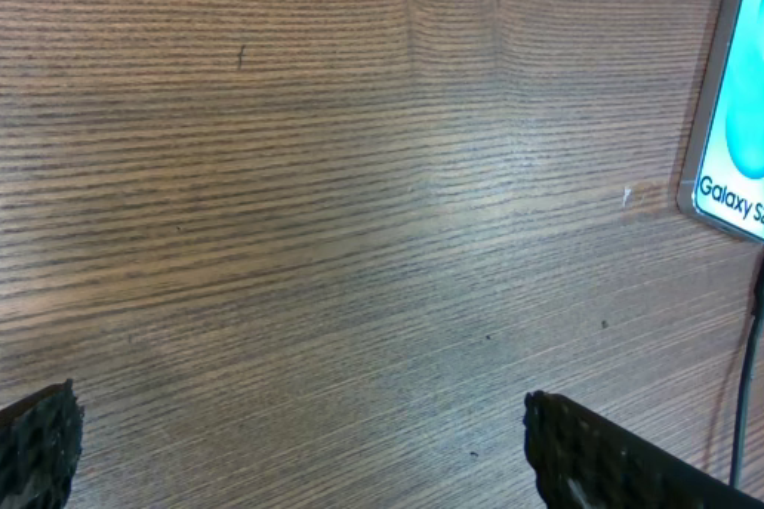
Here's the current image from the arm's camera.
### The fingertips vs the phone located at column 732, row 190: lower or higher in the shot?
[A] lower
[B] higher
[A]

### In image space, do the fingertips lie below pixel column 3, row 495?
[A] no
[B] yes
[A]

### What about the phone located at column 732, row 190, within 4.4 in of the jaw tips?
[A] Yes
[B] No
[B]

